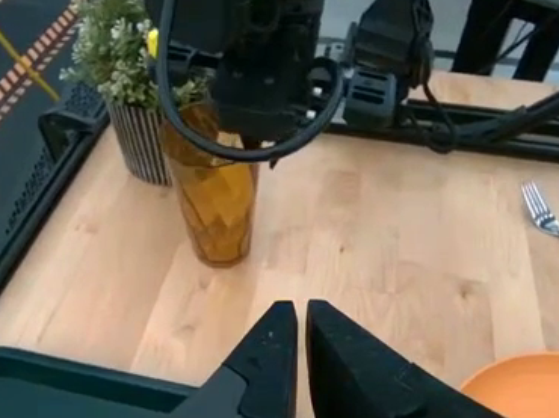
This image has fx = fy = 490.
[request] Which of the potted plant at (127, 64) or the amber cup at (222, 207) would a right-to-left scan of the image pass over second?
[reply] The potted plant
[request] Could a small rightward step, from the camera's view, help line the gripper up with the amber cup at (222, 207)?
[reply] No
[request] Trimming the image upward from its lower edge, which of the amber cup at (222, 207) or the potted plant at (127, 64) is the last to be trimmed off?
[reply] The potted plant
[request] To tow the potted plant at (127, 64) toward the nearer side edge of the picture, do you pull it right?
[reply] No
